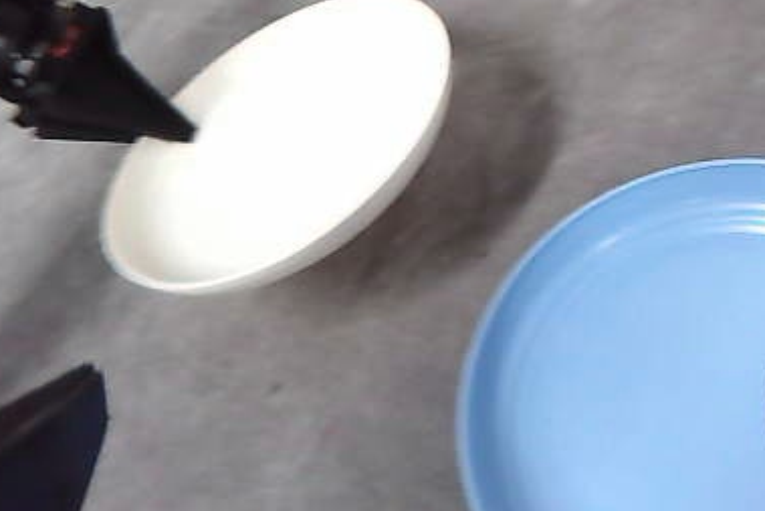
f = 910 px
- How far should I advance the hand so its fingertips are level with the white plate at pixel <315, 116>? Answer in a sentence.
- Looking down the gripper's axis, the fingertips are behind the white plate at pixel <315, 116> by 14.8 in.
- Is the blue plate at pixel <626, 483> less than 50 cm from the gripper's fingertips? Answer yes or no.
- yes
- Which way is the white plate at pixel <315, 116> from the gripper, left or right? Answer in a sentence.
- To reach the white plate at pixel <315, 116>, the hand has to go left.
